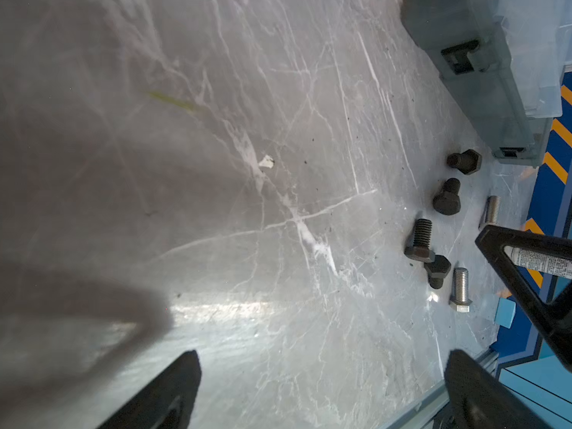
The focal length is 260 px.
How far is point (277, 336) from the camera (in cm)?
14.6
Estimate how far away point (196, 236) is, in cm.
10.7
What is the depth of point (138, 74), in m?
0.085
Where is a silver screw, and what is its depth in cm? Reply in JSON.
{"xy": [459, 299], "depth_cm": 32.8}
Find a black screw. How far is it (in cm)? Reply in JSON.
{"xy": [418, 251], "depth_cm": 22.1}
